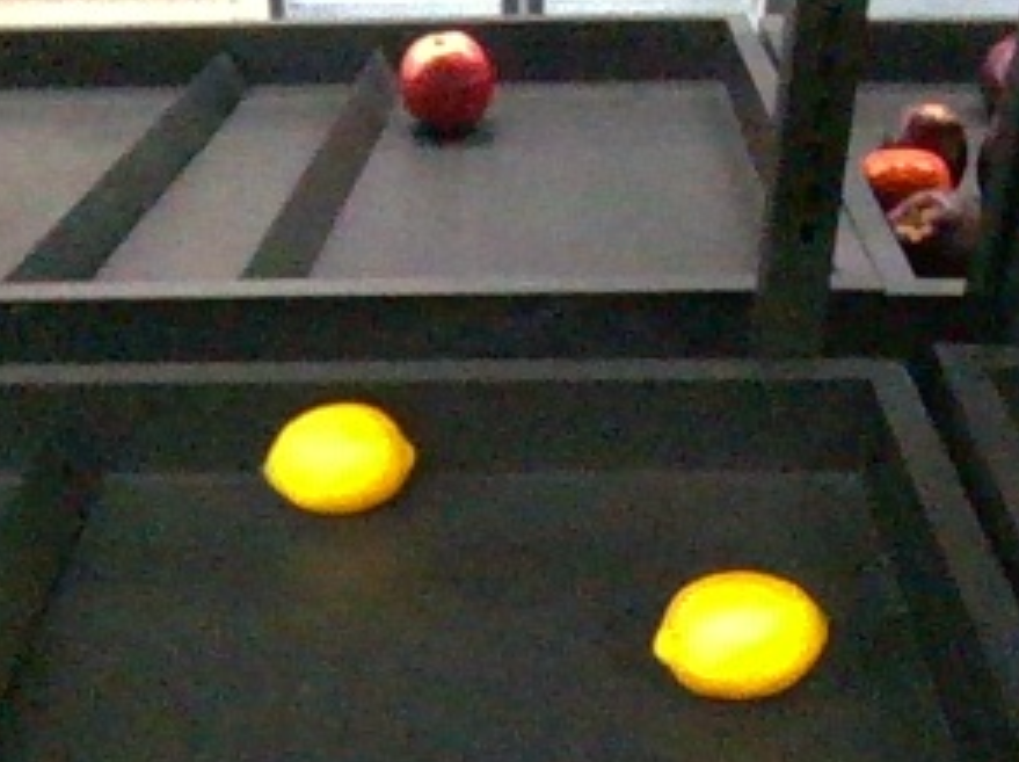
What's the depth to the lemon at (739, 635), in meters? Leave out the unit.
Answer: 0.715
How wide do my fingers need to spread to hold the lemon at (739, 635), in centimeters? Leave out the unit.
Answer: 8.9
